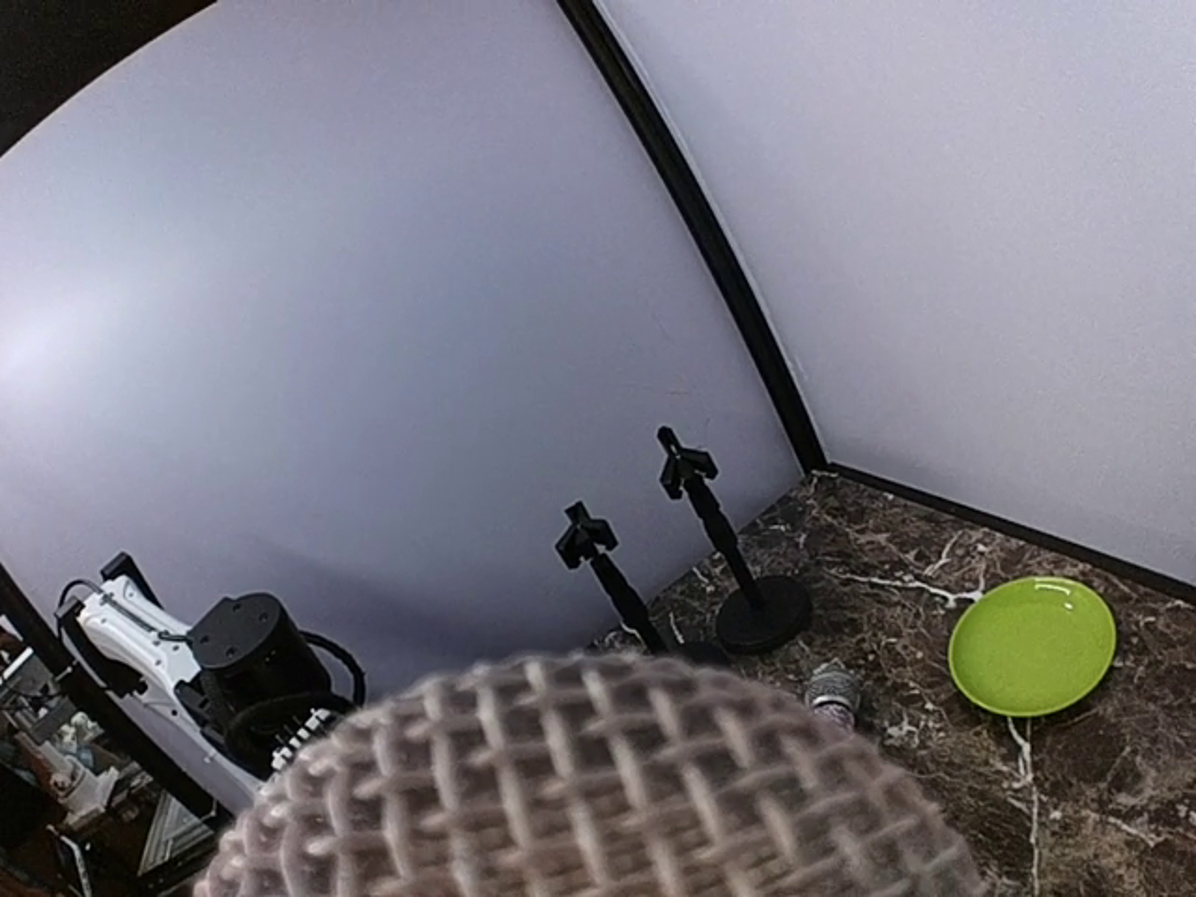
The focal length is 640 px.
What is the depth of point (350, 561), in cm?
72.8
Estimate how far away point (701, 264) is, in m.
0.81
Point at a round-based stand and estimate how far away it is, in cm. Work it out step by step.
Location: (750, 630)
Edges: (720, 638), (806, 592)
Size in pixels = √((806 − 720)² + (638 − 592)²) = 98 px
Physical size ≈ 10.5 cm
Depth = focal length × physical size / size in pixels = 640 × 10.5 / 98 = 68.6 cm
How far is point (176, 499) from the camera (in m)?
0.64
